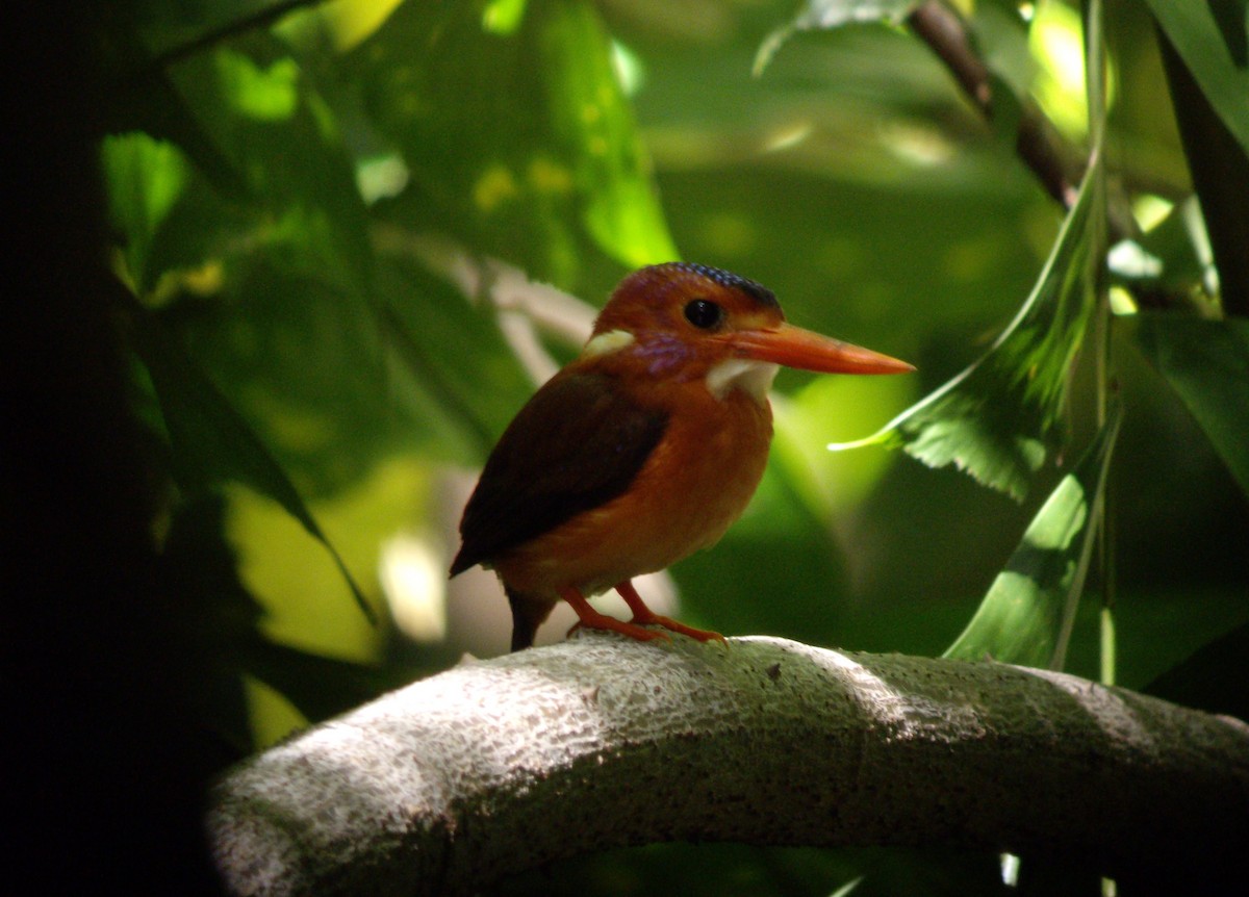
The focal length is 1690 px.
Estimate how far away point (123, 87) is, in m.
0.323
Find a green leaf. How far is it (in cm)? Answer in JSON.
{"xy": [1014, 372], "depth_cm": 30.0}
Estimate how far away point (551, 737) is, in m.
0.246
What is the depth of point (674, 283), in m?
0.322
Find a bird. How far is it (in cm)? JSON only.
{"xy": [638, 446], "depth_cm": 30.4}
